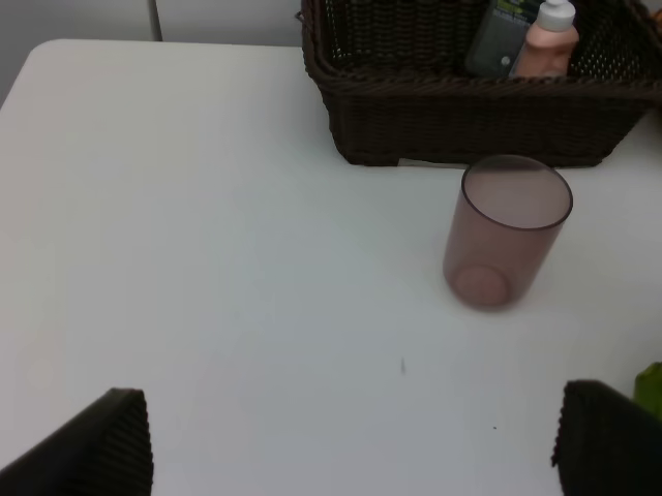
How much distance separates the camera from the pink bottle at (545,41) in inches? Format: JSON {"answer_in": 19.4}
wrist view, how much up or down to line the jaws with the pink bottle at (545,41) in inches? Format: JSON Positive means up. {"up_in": 1.3}
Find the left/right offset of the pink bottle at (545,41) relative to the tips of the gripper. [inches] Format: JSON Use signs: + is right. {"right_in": 6.4}
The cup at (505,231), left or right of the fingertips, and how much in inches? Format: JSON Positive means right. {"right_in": 3.9}
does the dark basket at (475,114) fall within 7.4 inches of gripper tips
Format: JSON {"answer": false}
